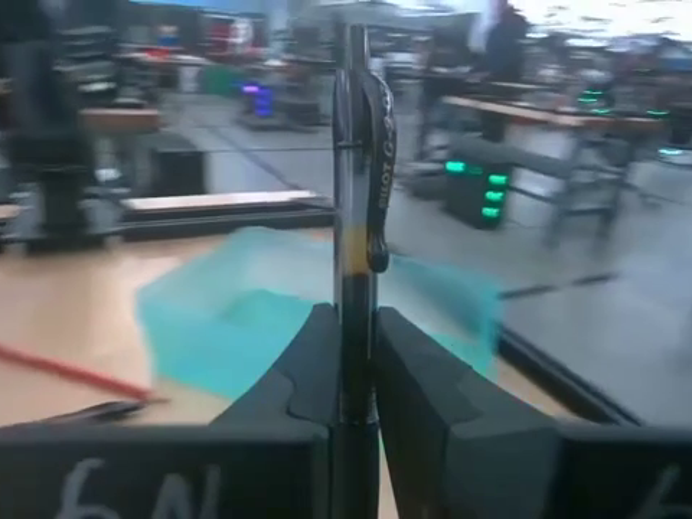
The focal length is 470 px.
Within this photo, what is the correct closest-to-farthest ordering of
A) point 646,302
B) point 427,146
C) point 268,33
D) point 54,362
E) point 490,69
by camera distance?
point 54,362
point 646,302
point 490,69
point 427,146
point 268,33

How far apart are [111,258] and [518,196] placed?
3.583m

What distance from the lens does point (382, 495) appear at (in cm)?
28.2

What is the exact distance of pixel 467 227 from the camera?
11.611 feet

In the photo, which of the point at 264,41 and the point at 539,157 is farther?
the point at 264,41

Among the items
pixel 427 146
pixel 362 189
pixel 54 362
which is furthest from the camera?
pixel 427 146

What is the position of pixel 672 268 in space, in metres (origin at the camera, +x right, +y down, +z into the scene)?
(2.063, 0.059, 3.100)

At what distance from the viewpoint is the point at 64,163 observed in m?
0.516

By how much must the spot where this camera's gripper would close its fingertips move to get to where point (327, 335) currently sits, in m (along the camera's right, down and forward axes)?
(-0.006, -0.004, -0.021)

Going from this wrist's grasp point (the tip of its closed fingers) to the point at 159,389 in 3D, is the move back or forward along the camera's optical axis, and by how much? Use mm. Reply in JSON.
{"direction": "forward", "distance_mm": 234}

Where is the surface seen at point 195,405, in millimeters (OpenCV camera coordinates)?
(-110, 106, 333)

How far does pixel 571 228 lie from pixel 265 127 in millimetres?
3084

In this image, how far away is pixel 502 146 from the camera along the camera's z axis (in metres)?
3.468

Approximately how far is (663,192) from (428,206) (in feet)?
5.855

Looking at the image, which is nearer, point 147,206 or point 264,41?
point 147,206

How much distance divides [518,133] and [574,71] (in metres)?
0.601

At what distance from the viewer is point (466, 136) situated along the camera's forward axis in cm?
369.4

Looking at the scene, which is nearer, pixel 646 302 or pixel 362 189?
pixel 362 189

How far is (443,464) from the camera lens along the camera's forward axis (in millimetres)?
64

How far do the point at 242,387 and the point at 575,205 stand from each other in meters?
3.767

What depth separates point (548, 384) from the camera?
0.394 meters

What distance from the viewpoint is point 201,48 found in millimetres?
4416

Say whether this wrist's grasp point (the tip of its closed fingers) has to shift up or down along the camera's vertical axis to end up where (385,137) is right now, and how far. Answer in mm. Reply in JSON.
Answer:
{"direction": "up", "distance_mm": 41}

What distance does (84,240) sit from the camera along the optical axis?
55.6 centimetres

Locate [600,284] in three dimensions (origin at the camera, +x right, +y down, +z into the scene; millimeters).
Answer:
(1480, 147, 2836)

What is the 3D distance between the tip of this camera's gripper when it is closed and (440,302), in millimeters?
359

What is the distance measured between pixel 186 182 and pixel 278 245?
208.0cm
